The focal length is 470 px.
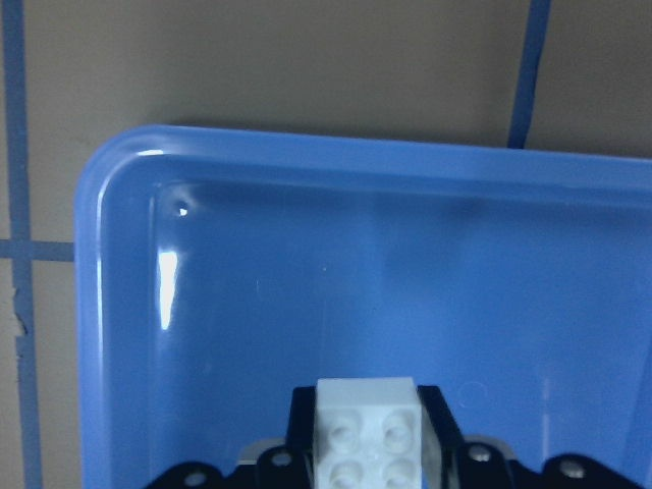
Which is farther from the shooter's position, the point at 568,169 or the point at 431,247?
the point at 431,247

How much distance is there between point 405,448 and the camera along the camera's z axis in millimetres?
142

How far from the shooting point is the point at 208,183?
0.229 metres

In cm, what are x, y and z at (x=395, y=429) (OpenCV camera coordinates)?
(2.0, 5.5, 14.1)

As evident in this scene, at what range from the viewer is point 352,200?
0.234 metres

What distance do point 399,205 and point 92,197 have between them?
0.458 ft

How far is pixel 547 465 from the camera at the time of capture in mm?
107

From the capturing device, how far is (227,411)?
256 millimetres

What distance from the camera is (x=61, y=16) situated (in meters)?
0.213

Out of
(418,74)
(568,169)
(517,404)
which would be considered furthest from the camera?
(517,404)

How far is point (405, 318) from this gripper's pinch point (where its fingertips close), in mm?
95

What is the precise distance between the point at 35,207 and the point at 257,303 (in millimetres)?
118

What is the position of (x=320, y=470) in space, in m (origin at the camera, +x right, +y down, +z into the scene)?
(-0.002, 0.067, 0.141)

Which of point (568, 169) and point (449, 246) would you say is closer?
point (568, 169)

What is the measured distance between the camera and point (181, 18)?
0.708ft

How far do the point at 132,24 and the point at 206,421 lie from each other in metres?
0.202

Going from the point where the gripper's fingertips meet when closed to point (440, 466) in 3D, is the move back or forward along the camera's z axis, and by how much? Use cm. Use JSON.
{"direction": "back", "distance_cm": 3.9}

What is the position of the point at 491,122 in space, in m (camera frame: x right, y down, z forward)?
(0.079, -0.060, 0.230)

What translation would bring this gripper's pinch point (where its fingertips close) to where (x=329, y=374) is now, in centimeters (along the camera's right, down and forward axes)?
(-1.2, 1.1, 9.3)

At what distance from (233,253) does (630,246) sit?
0.204m

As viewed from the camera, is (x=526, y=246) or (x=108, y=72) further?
(x=526, y=246)

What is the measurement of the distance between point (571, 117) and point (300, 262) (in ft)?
0.495

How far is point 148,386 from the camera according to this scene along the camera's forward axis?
0.250 m

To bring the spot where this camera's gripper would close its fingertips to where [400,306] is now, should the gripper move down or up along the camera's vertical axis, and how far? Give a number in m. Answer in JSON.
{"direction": "up", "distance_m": 0.026}

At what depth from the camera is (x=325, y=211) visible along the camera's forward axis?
0.771 feet

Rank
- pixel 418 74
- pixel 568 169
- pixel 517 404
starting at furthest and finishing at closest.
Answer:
1. pixel 517 404
2. pixel 418 74
3. pixel 568 169

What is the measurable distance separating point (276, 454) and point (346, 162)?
124mm
